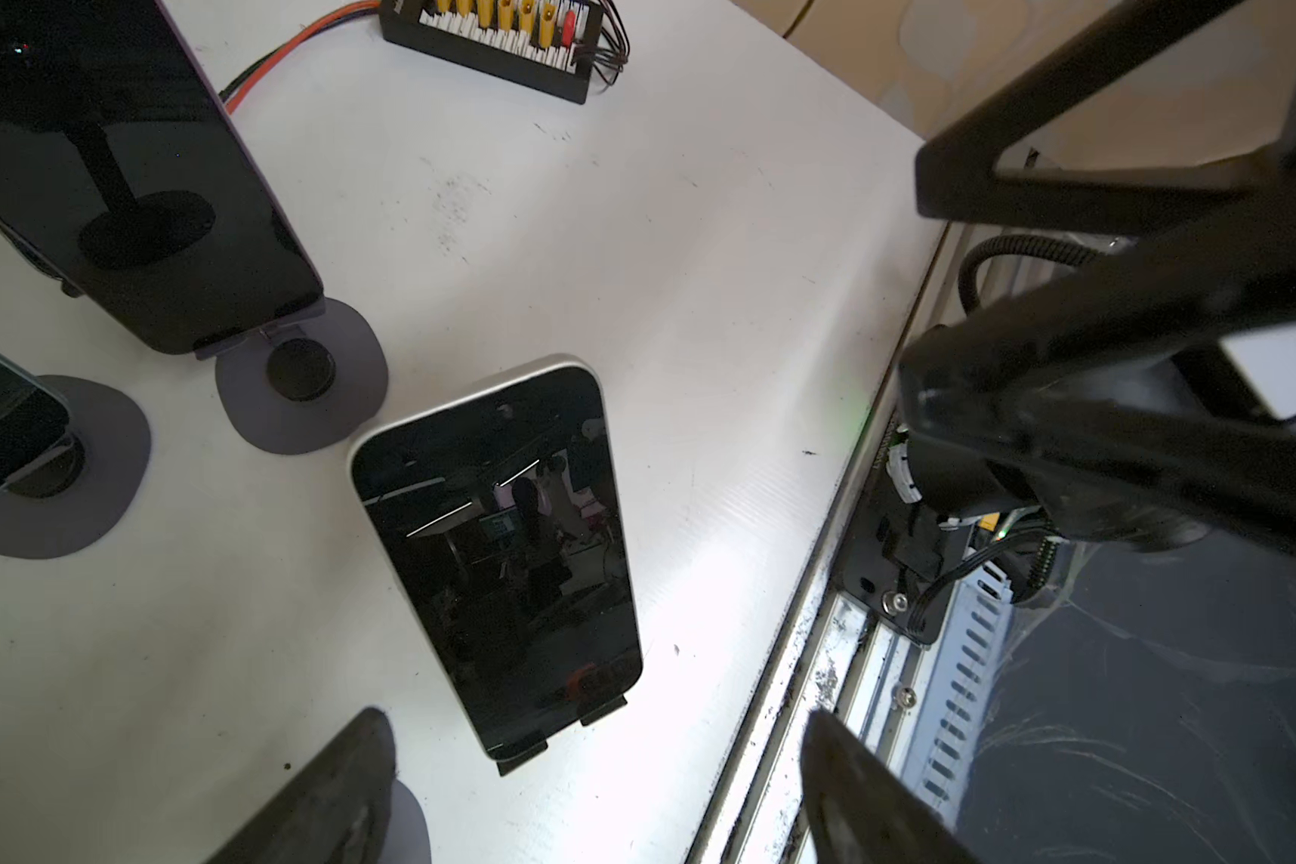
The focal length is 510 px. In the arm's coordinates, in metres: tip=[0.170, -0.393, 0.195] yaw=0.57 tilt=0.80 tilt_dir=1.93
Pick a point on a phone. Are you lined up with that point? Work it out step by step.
Phone: pixel (501, 563)
Where the gripper would land if lowered straight down: (543, 682)
Gap right in the image ≈ -0.017 m
Gap up in the image ≈ 0.036 m
Image right, in the arm's axes = (cos(yaw), sin(yaw)) = (cos(0.57), sin(0.57)) = (0.842, 0.540)
Image up, in the arm's axes = (-sin(yaw), cos(yaw)) = (-0.540, 0.842)
Move = gap right × image right + gap up × image up = -0.017 × (0.842, 0.540) + 0.036 × (-0.540, 0.842) = (-0.034, 0.021) m
Goal = tip + move = (0.170, -0.393) + (-0.034, 0.021) = (0.136, -0.372) m
Distance to move = √((-0.034)² + 0.021²) = 0.040 m
Lined up (within 0.02 m)? 0.040 ≥ 0.02, so no
